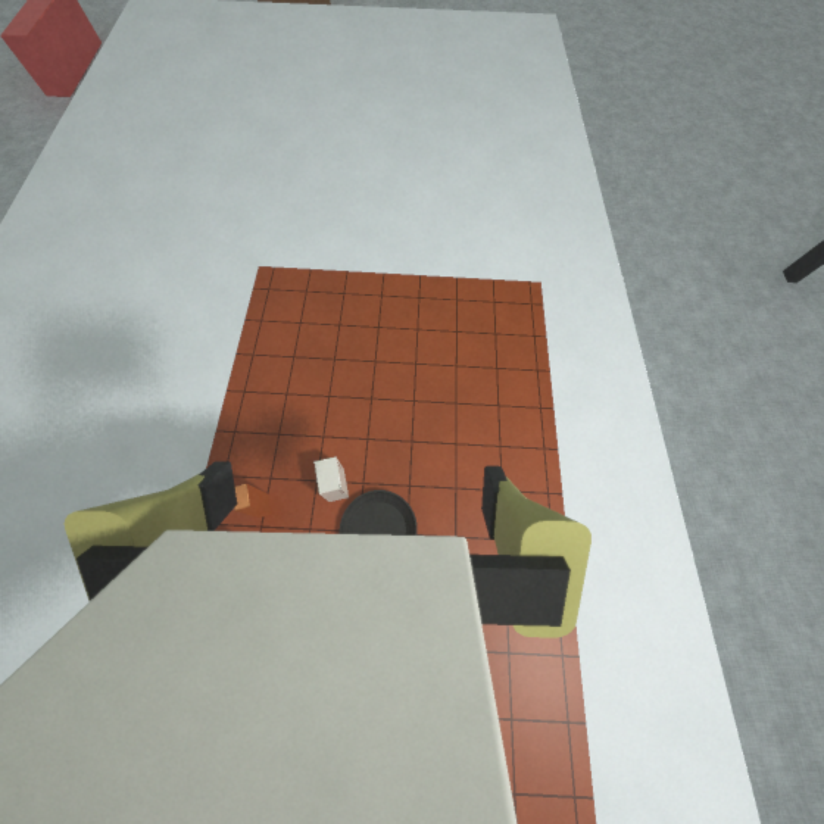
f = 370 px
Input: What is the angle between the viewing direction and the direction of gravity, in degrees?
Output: 22
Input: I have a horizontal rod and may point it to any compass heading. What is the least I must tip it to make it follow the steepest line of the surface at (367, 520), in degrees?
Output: 0
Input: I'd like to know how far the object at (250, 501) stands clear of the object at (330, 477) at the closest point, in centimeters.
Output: 5.8
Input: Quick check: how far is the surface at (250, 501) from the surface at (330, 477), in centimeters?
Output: 7.1
